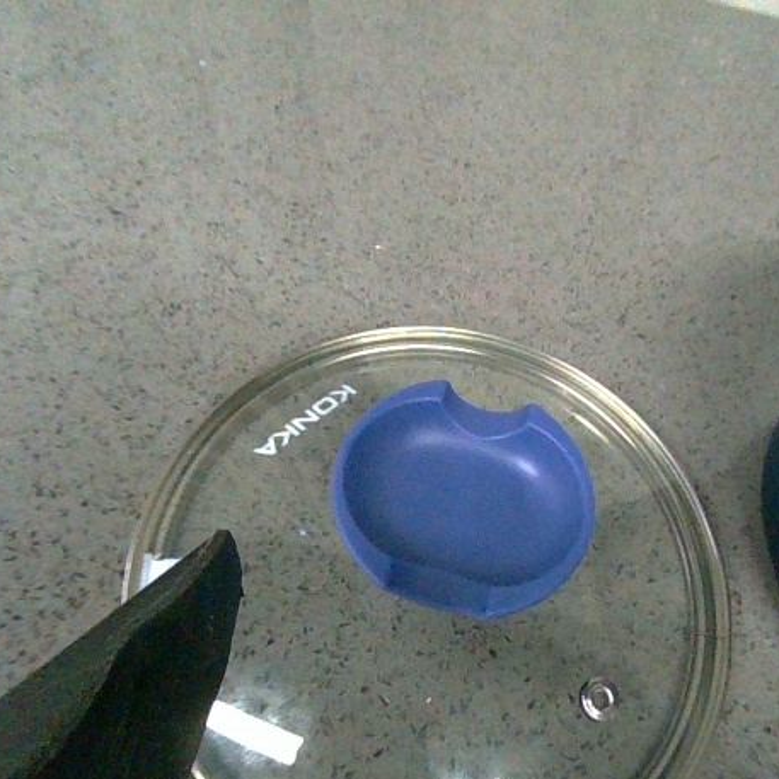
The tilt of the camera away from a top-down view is 37°.
